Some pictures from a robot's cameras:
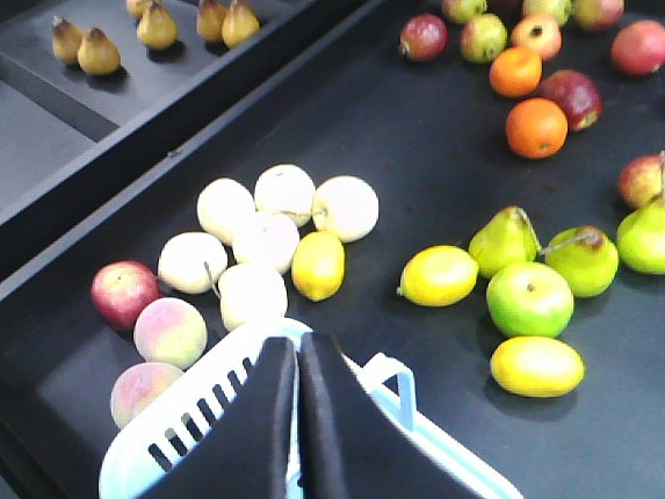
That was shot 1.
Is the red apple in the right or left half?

left

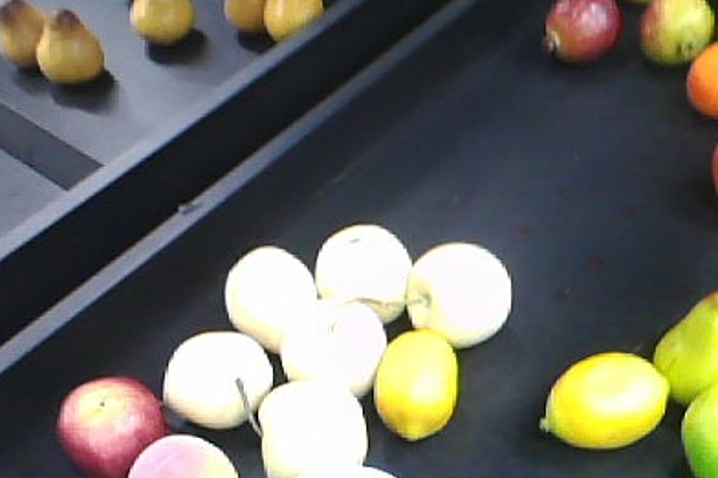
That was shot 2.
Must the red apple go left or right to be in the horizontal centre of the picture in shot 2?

right

